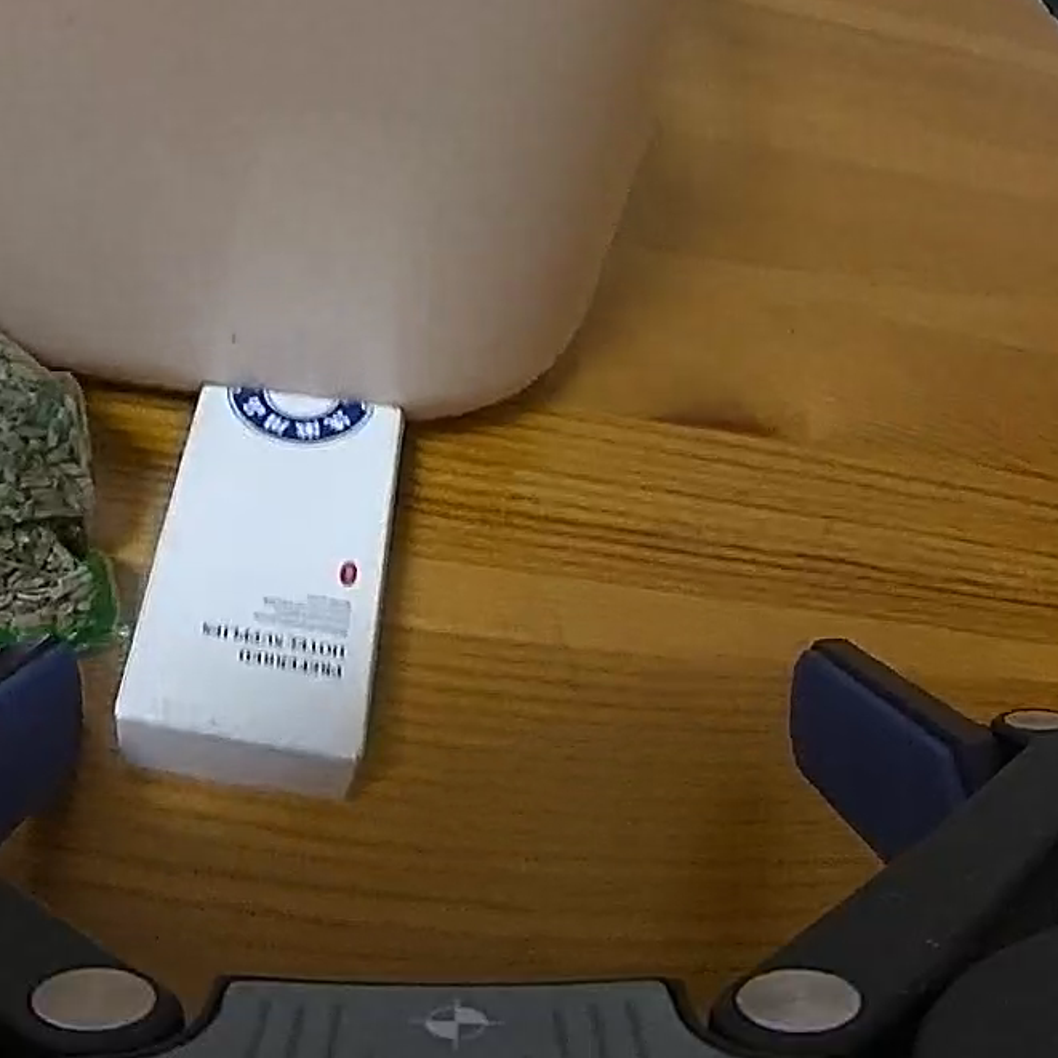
Prompt: Is the white box at (261, 607) too wide to fit between the fingers when they open to 4.7 cm? Reply YES or NO.
Response: NO

Prompt: Holding the camera still, in which sideways direction must the white box at (261, 607) be moved to be centred in the image?
Response: Right

